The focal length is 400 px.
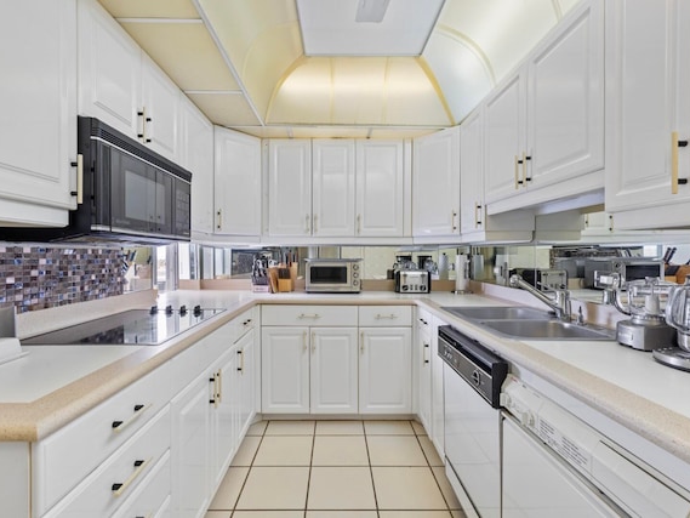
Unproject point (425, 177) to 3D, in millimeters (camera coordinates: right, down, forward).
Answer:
(622, -634, 3158)

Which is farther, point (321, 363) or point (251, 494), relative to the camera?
point (321, 363)

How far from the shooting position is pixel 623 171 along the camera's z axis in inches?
51.0

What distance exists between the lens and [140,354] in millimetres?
1235

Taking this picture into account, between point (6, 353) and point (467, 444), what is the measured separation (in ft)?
5.62

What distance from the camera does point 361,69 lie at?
9.74ft

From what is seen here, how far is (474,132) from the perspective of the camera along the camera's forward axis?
2.64 metres

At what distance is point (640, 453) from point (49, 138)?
5.80ft

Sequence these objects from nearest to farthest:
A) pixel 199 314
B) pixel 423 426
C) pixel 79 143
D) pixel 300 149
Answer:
pixel 79 143
pixel 199 314
pixel 423 426
pixel 300 149

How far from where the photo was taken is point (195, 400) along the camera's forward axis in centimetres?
161

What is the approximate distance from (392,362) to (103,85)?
7.61ft

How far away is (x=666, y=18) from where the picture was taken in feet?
3.68

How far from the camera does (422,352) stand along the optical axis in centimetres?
268

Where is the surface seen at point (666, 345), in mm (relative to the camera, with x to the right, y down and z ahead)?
(1011, 271, 1295)

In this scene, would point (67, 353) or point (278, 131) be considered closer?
point (67, 353)

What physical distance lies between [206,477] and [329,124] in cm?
240

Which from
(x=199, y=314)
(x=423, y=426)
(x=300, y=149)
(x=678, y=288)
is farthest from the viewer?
(x=300, y=149)

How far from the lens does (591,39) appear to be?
4.88 ft

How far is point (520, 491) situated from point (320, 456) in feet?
4.65

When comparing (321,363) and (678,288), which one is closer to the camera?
(678,288)

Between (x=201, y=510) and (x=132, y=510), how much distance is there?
68cm

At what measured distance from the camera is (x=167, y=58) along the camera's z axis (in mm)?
2049

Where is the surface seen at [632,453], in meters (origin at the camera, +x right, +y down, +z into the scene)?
(0.59, 0.40, 0.84)
